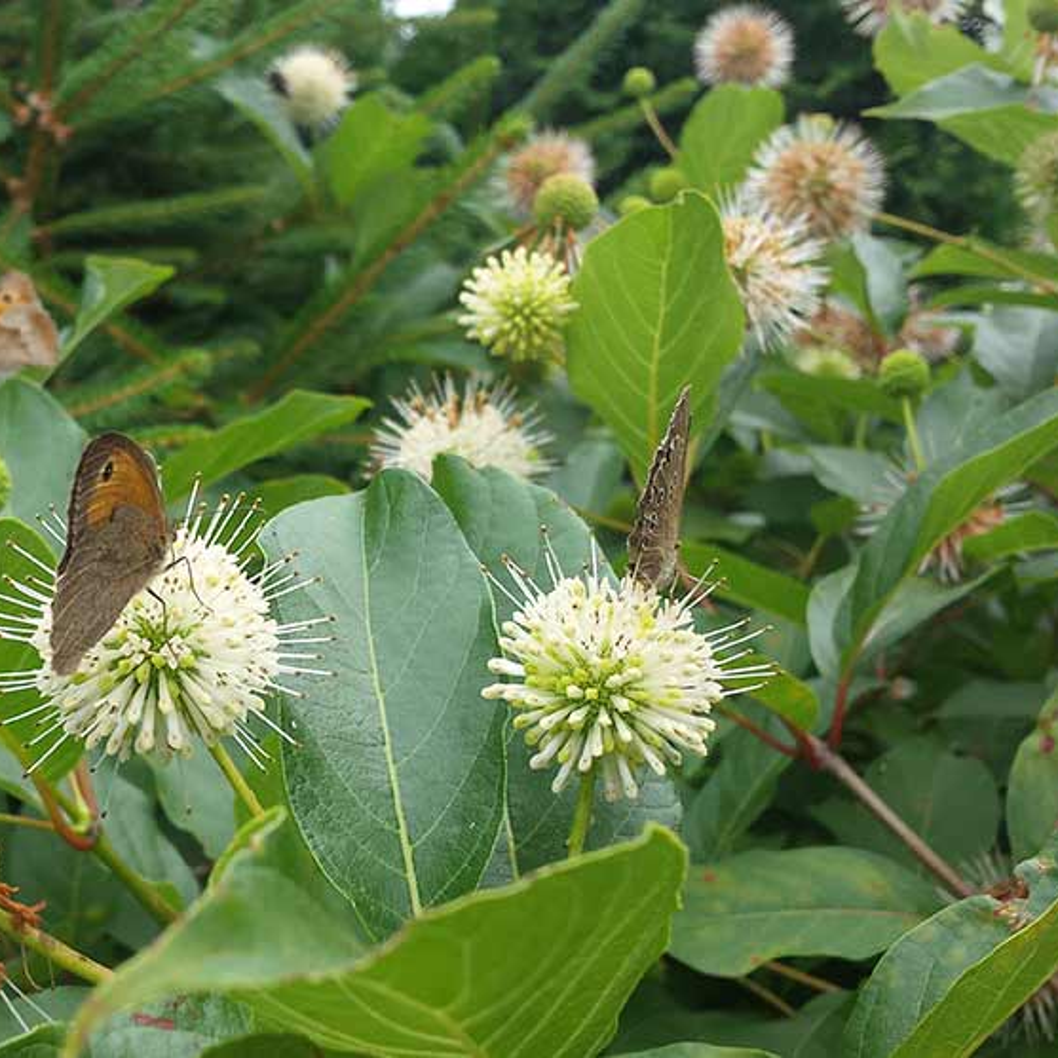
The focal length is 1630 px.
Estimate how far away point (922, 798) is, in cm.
25.2
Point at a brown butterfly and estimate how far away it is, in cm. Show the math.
Position in the image: (105, 546)
Opposite edges: (65, 675), (132, 439)
Size in pixels = sqrt((132 - 65)^2 + (675 - 439)^2) = 245 px
Actual size ≈ 2.5 cm
Depth = focal length * actual size / size in pixels = 1630 * 2.5 / 245 = 16.6 cm
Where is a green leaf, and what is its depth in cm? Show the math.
Position in the image: (392, 699)
Opposite edges: (377, 479), (407, 916)
Size in pixels = sqrt((407 - 377)^2 + (916 - 479)^2) = 438 px
Actual size ≈ 4.6 cm
Depth = focal length * actual size / size in pixels = 1630 * 4.6 / 438 = 17.1 cm
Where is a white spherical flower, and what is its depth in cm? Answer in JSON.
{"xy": [170, 646], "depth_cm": 17.5}
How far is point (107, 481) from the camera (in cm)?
16.6
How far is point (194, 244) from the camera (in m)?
0.412
